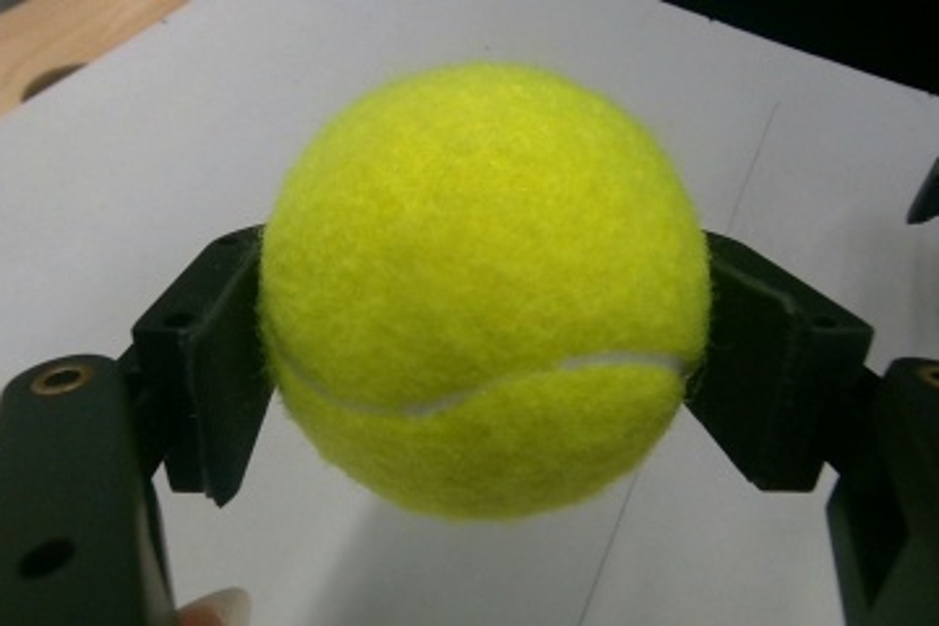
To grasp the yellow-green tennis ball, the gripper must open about 66mm.
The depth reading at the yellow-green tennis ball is 70mm.
